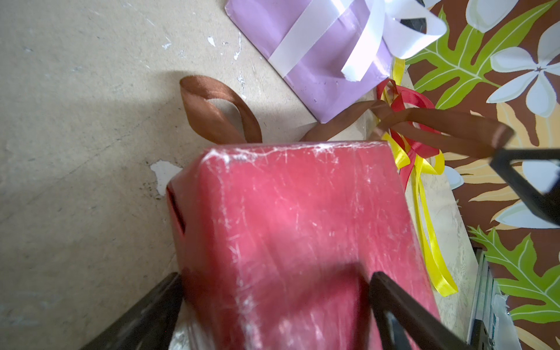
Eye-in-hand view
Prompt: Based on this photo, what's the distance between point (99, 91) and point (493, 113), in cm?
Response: 65.3 cm

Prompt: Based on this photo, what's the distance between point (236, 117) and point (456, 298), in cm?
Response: 46.4 cm

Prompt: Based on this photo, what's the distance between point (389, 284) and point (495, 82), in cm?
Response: 56.8 cm

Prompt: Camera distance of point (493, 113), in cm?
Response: 42.4 cm

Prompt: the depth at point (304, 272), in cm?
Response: 7.3 cm

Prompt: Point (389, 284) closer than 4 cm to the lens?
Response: No

